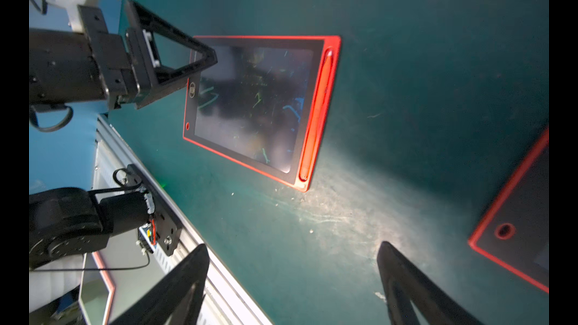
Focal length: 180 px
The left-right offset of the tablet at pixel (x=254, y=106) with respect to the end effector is 4.8 cm left.
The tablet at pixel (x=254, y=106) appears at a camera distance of 22.2 cm.
